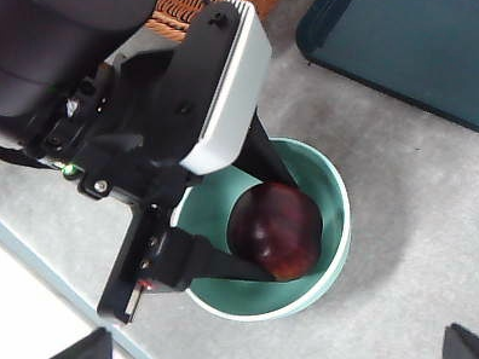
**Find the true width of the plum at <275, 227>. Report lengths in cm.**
Probably around 5.9 cm.

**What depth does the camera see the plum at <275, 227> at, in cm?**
Looks like 30.7 cm.

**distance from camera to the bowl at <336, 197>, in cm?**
The bowl at <336, 197> sits about 33.2 cm away.

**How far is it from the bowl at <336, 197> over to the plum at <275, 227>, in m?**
Roughly 0.048 m in a straight line.

